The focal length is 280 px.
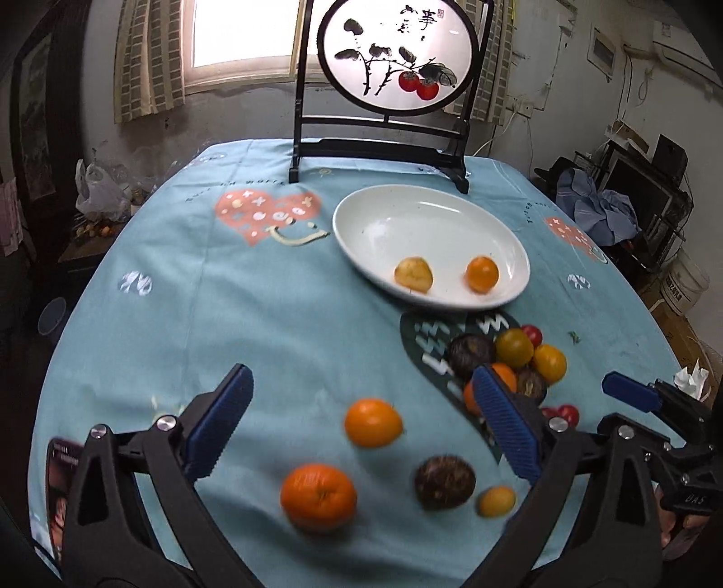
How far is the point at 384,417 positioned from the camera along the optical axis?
0.167 meters

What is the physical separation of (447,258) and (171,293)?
0.326 metres

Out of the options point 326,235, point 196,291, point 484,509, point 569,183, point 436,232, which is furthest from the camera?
point 569,183

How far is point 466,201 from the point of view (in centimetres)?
40.7

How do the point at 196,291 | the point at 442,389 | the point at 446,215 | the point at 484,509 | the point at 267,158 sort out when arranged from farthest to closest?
the point at 267,158 > the point at 446,215 > the point at 196,291 > the point at 442,389 > the point at 484,509

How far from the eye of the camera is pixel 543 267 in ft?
1.181

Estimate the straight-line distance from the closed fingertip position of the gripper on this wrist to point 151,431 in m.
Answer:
0.097

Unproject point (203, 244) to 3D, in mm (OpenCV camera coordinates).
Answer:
(-195, -53, 300)

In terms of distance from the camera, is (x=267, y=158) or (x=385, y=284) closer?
(x=385, y=284)

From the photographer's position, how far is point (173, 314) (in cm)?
22.6

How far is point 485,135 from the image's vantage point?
1.058 meters

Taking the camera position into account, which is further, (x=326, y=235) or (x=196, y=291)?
(x=326, y=235)

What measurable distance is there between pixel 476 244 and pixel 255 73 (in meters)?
1.077

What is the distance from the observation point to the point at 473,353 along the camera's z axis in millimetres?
222

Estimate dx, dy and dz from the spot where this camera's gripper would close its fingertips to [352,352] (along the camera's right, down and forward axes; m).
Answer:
(-0.007, 0.021, 0.102)

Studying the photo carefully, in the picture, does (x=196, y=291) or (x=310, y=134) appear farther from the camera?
(x=310, y=134)

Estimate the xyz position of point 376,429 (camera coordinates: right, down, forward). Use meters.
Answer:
(0.010, 0.092, 0.163)

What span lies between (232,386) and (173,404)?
0.139m

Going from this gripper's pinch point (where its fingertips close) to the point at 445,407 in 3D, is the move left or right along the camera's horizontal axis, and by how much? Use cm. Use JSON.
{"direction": "right", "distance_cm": 6.9}

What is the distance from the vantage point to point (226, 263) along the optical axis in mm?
284

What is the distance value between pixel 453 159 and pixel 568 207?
0.808 meters

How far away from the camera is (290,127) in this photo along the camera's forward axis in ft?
3.198

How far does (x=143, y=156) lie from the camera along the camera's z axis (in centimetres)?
87.1

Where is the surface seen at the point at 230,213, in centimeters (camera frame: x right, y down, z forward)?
(-18.1, -10.1, 34.4)

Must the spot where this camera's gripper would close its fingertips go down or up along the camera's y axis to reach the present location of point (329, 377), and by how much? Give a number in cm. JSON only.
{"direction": "down", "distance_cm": 3.8}

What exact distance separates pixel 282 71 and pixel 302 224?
3.072 ft

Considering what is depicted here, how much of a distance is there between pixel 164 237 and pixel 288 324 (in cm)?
22.1
